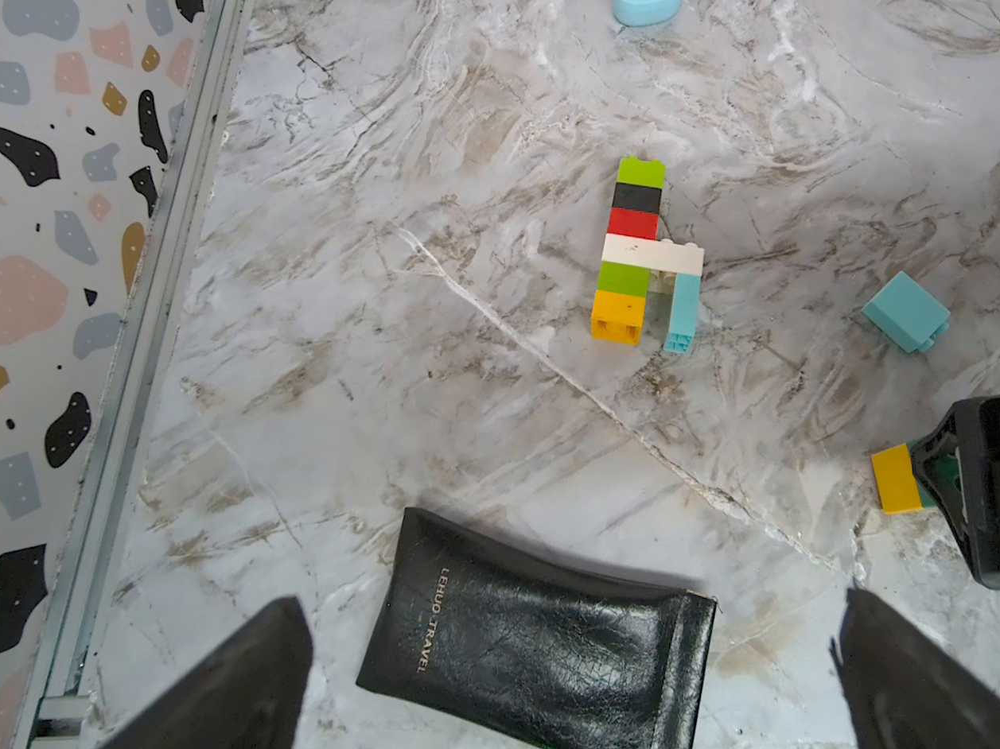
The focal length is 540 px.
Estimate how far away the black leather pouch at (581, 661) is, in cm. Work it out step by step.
True size ≈ 17.2 cm
Edges: (385, 601), (699, 698)
Apparent size = √((699 − 385)² + (698 − 601)²) = 329 px
Distance = focal length × true size ÷ apparent size = 540 × 17.2 ÷ 329 = 28.2 cm
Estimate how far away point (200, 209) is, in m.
0.408
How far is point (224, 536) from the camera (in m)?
0.323
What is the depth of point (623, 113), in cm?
42.7
